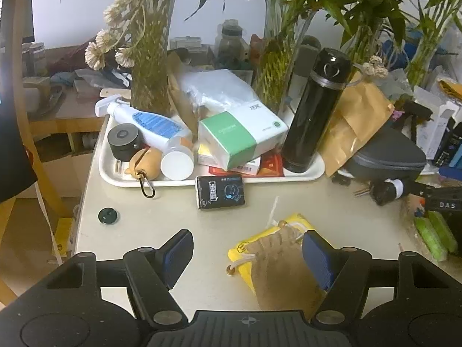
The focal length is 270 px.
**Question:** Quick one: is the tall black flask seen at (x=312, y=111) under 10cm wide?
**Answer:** yes

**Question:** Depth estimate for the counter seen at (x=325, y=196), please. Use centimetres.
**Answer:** The depth is 50.9cm.

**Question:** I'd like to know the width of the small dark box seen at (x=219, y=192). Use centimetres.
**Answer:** Roughly 5.1cm.

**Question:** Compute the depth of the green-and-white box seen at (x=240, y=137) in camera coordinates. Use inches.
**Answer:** It's roughly 17.4in from the lens.

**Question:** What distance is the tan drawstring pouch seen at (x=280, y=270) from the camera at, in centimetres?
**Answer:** It's roughly 32.7cm from the lens.

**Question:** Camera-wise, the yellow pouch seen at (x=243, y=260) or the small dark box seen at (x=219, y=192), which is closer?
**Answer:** Pretty sure it's the yellow pouch.

